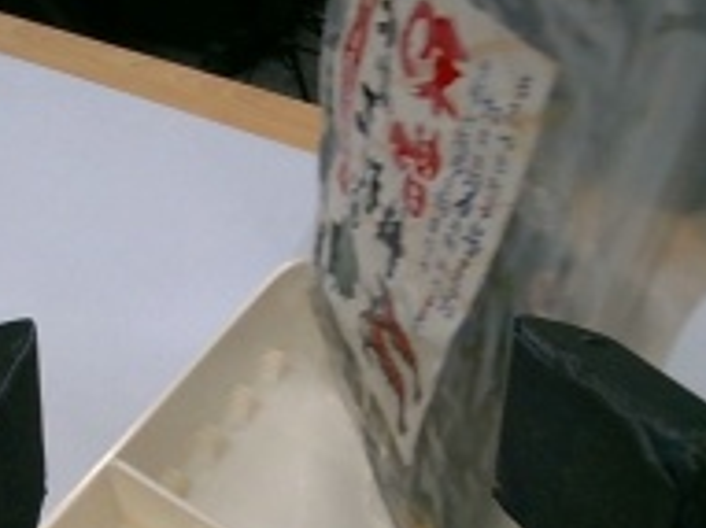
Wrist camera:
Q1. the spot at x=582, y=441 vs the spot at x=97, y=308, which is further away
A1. spot at x=97, y=308

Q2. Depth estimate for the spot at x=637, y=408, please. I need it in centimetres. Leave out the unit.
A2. 8.1

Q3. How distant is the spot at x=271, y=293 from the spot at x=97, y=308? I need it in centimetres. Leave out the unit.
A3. 10.6

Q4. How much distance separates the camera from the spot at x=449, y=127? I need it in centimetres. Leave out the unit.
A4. 19.6

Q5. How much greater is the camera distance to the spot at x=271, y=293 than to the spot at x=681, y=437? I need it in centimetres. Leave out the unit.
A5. 26.2

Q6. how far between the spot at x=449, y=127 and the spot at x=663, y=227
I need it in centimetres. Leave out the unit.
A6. 6.3

